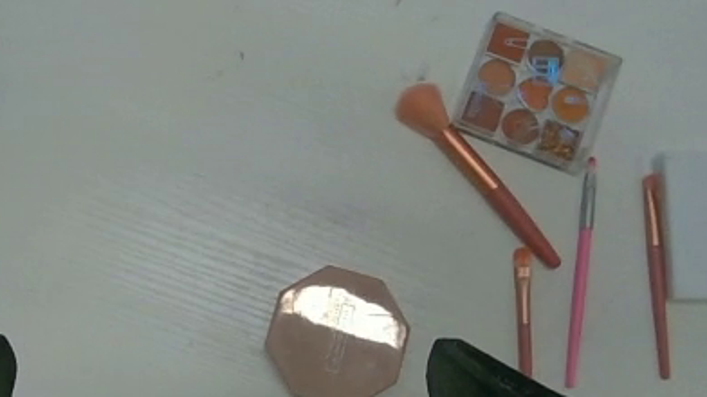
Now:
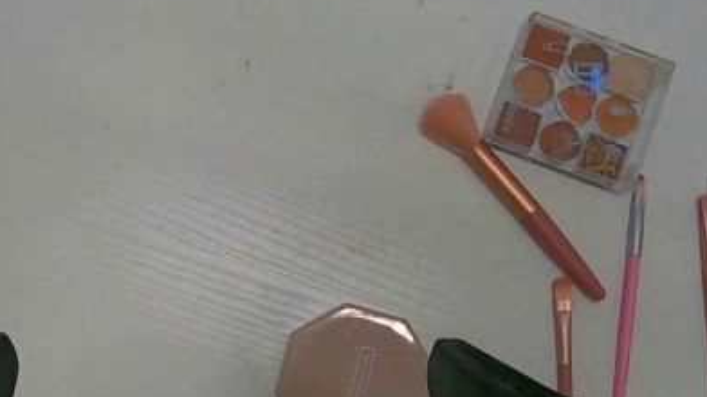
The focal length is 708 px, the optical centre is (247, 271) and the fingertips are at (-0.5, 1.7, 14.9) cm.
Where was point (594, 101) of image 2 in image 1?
[550, 91]
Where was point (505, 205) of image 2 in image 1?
[472, 182]
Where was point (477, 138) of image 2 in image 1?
[446, 123]
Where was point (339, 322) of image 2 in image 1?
[322, 281]
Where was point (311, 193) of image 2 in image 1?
[298, 172]
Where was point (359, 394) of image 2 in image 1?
[340, 344]
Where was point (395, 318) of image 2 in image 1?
[372, 278]
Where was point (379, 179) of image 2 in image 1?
[359, 159]
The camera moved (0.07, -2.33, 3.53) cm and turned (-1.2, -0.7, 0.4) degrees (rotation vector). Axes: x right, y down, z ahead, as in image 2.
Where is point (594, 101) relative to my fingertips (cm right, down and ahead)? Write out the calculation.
In image 1: (550, 91)
Lens distortion: small
With the camera's turn undone = (550, 91) rotated by (1.2, 0.7, -0.4) degrees = (561, 72)
Disparity in x = 561 − 594 = -33 px
Pixels from centre = 561 − 247 = 314 px
Depth = (focal length × move right − pixels from centre × move ahead) / disparity = (708 × 0.07 − 314 × 3.53) / (-33) = (49.56 − 1108.42) / (-33) = -1058.86 / (-33) = 32.1 cm
Right of the camera ≈ 15.9 cm
Down from the camera ≈ -7.8 cm
From the fingertips = (right, down, depth) − fingertips = (15.9, -7.8, 32.1) − (-0.5, 1.7, 14.9) = (16.4, -9.5, 17.2) cm
If I closed now, would that point be between the fingertips? no
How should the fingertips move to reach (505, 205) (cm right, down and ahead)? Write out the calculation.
In image 1: (472, 182)
Lens distortion: small
With the camera's turn undone = (472, 182) rotated by (1.2, 0.7, -0.4) degrees = (482, 165)
Disparity in y = 165 − 205 = -40 px
Pixels from centre = 165 − 271 = -106 px
Depth = (focal length × move down − pixels from centre × move ahead) / disparity = (708 × (-2.33) − (-106) × 3.53) / (-40) = (-1649.64 − (-374.18)) / (-40) = -1275.46 / (-40) = 31.9 cm
Right of the camera = (x − centre x) × depth / focal length = (505 − 247) × 31.9 / 708 = 11.6 cm
Down from the camera = (y − centre y) × depth / focal length = (205 − 271) × 31.9 / 708 = -3.0 cm
From the fingertips = (right, down, depth) − fingertips = (11.6, -3.0, 31.9) − (-0.5, 1.7, 14.9) = (12.1, -4.7, 17.0) cm
If I closed now, would that point be between the fingertips? no
